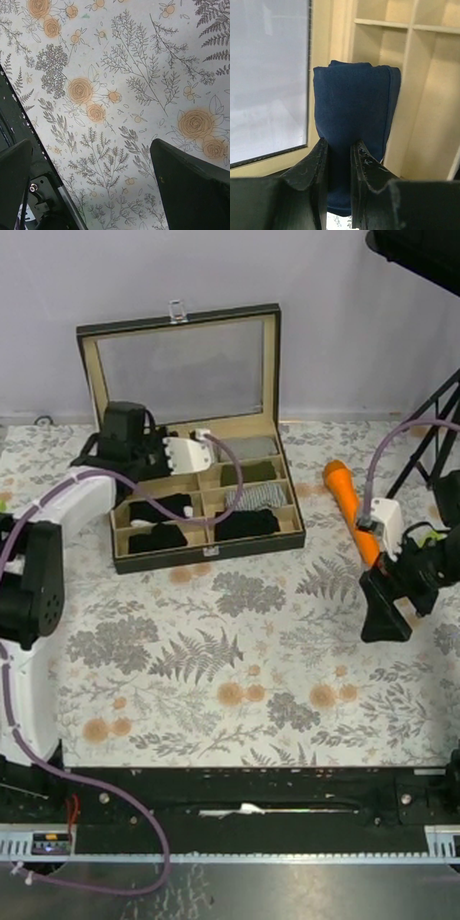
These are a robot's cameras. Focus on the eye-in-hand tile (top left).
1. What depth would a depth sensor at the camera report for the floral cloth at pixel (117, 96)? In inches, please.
That's 12 inches.
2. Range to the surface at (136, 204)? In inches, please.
It's about 13 inches away.
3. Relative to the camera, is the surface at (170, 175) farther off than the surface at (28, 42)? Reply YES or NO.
NO
